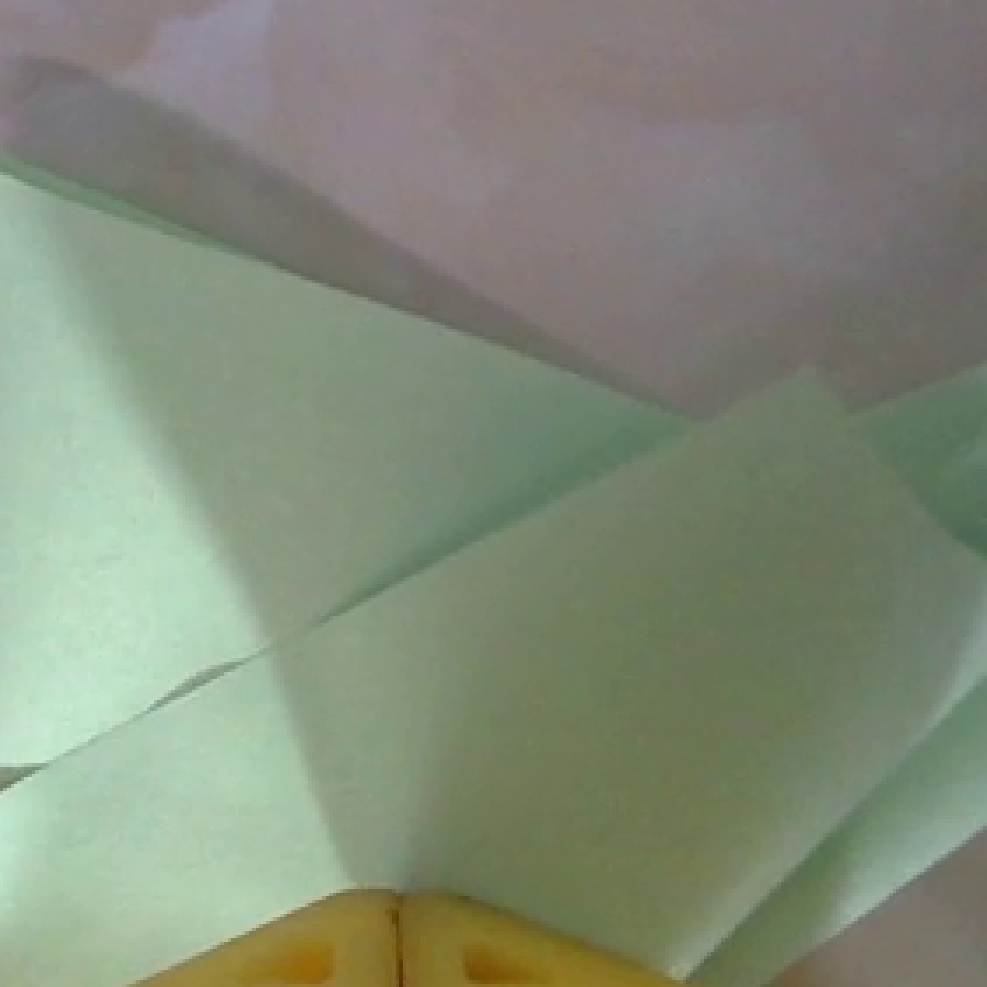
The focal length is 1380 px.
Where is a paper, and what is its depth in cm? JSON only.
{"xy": [614, 712], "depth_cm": 8.0}
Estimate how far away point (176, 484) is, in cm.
9.5
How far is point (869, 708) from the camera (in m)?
0.072
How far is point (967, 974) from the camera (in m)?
0.074
